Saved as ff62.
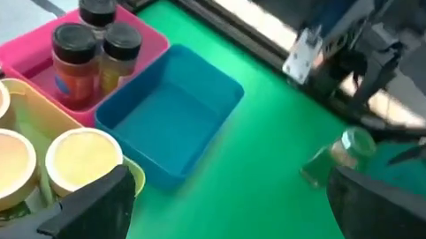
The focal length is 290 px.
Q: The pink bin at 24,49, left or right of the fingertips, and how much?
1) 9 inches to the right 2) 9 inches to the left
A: 2)
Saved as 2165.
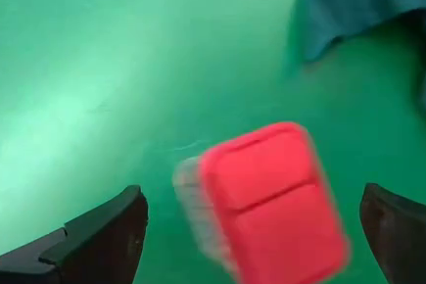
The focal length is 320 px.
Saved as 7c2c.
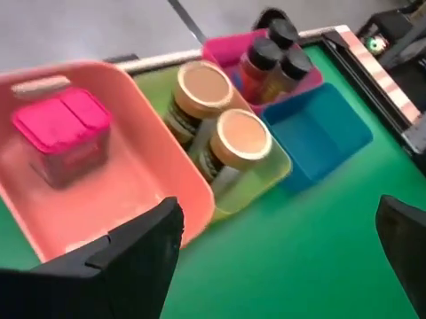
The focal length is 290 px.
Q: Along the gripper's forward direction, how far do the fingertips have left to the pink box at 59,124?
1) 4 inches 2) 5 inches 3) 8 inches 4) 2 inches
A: 2)
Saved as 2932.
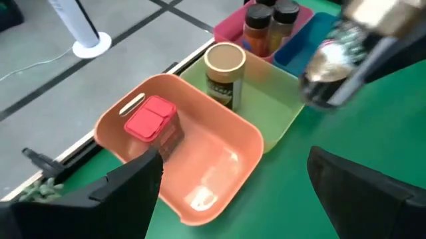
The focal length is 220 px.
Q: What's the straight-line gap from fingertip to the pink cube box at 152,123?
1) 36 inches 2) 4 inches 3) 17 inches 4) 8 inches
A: 4)
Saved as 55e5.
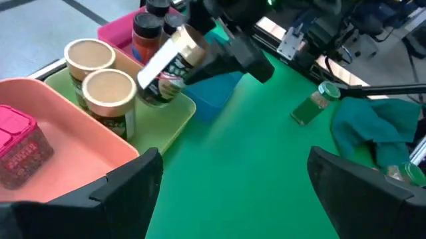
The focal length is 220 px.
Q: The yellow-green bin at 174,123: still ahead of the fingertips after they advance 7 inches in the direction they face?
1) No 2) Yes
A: 2)
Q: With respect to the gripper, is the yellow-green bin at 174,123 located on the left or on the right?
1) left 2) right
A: 1)
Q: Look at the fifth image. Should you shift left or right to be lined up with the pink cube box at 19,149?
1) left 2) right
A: 1)
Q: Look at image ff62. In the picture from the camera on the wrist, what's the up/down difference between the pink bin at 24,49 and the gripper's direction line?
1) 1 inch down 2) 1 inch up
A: 2)
